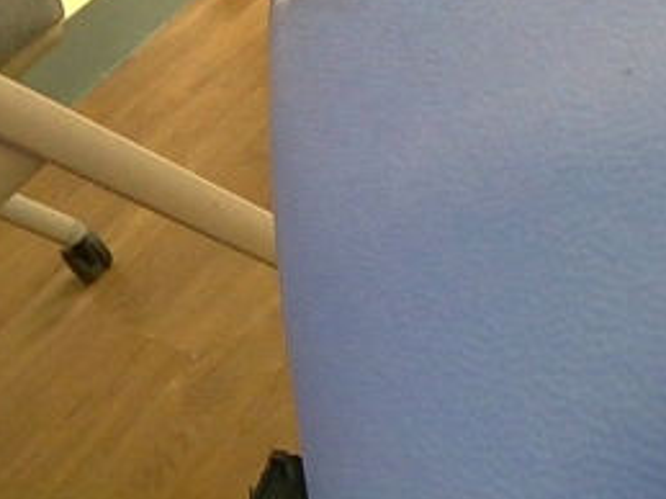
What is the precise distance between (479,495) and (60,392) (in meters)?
0.99

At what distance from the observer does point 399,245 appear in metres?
0.07

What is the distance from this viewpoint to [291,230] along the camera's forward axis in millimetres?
75

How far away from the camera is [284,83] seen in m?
0.08

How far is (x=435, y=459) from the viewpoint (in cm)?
6.7

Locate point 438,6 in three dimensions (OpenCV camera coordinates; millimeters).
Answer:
(7, -16, 71)

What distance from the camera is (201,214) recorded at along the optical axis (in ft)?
2.00

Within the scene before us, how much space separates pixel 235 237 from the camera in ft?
2.06

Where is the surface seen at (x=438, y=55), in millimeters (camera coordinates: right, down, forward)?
(7, -13, 70)

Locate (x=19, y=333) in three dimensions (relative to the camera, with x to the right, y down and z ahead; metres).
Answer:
(-0.355, 0.094, 1.132)

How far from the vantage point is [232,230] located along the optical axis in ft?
2.05

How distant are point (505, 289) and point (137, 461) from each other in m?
0.85

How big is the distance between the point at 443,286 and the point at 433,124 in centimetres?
1.1

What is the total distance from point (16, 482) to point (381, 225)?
0.93 meters

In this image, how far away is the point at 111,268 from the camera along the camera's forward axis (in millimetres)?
1168

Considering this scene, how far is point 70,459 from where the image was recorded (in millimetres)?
916
